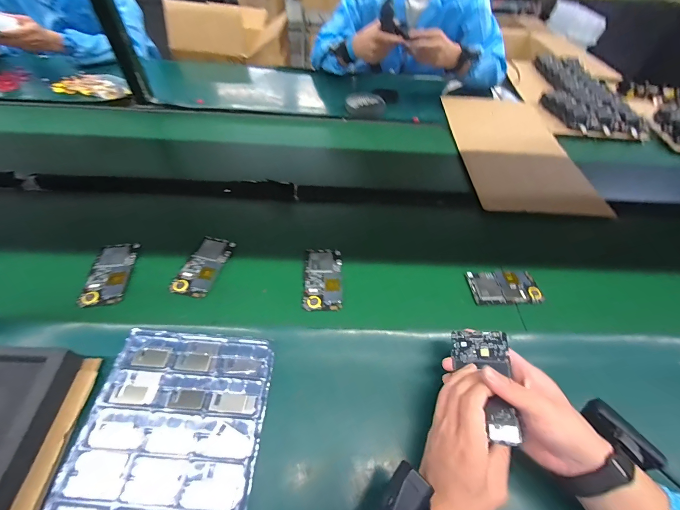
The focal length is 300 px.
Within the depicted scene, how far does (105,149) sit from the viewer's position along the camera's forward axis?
753 mm

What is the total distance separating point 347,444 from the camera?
397mm

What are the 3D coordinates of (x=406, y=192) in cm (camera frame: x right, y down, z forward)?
(14.5, -13.6, 66.5)

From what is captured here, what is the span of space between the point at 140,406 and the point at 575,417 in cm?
50.3

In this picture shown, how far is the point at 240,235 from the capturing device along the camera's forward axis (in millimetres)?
628

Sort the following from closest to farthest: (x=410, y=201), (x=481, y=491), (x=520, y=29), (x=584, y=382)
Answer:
1. (x=481, y=491)
2. (x=584, y=382)
3. (x=410, y=201)
4. (x=520, y=29)

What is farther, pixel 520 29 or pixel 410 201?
pixel 520 29

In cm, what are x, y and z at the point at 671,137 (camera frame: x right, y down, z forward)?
(95.9, -33.9, 88.0)

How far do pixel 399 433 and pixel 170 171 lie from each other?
2.850 feet

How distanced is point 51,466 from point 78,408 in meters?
0.059

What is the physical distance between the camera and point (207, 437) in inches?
14.53

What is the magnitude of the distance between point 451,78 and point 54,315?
119.5cm

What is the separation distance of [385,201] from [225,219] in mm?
341

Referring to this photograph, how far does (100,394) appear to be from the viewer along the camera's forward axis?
0.386m

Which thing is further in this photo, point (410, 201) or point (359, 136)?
point (359, 136)

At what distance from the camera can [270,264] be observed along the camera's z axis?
1.780ft

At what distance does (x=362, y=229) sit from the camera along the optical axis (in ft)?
2.253

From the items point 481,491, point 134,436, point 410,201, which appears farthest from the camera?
point 410,201

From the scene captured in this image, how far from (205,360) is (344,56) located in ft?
3.050

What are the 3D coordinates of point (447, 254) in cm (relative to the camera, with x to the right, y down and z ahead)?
(23.4, -0.1, 65.8)

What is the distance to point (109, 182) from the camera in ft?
2.175

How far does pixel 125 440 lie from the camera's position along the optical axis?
36.4 centimetres

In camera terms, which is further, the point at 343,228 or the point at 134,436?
the point at 343,228
